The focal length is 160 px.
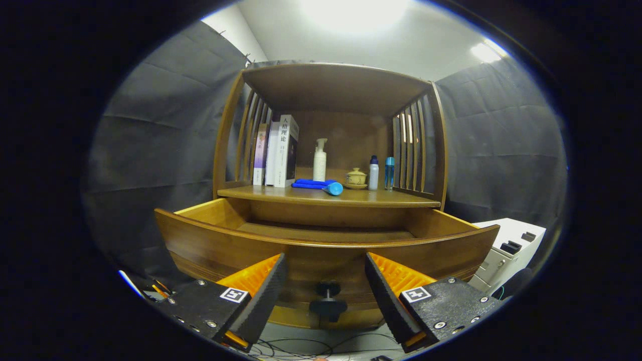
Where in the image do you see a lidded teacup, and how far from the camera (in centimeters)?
(355, 177), 54.1 centimeters

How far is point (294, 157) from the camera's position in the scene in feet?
1.951

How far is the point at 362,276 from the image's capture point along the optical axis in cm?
14.6

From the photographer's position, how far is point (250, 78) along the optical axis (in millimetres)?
346

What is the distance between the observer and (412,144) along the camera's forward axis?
19.45 inches

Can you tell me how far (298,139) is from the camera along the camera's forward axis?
650 mm

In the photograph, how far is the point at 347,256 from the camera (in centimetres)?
14.5

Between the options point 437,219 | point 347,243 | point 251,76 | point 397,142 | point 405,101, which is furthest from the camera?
point 397,142

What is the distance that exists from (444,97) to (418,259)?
5.712 feet

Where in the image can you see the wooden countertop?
(321, 196)

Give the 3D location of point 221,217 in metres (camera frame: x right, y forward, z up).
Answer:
(-0.232, 0.312, -0.079)

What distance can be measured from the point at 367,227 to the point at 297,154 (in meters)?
0.424

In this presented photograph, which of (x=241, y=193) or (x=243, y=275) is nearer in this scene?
(x=243, y=275)

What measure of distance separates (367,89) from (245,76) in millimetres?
379

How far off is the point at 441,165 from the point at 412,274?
1.106 feet

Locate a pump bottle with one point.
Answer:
[320,160]

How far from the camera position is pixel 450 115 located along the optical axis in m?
0.973

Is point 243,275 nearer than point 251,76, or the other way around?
point 243,275

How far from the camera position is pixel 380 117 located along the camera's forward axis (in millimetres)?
640

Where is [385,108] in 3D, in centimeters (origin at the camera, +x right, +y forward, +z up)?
(23.7, 54.3, 35.3)
